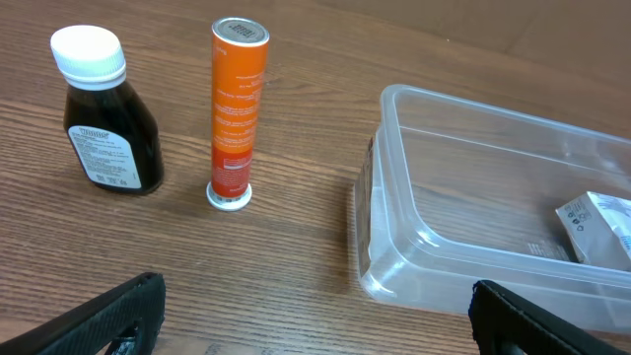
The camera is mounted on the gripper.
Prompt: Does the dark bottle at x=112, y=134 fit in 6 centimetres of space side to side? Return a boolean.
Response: True

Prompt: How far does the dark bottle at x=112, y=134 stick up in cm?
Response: Around 11.0 centimetres.

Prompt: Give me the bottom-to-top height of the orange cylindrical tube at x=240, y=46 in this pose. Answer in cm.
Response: Around 13.5 centimetres.

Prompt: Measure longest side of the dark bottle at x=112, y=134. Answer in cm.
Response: Around 10.9 centimetres.

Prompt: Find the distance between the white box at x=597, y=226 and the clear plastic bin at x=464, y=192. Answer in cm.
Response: Around 10.8 centimetres.

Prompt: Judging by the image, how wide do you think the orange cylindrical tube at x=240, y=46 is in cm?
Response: Around 2.5 centimetres.

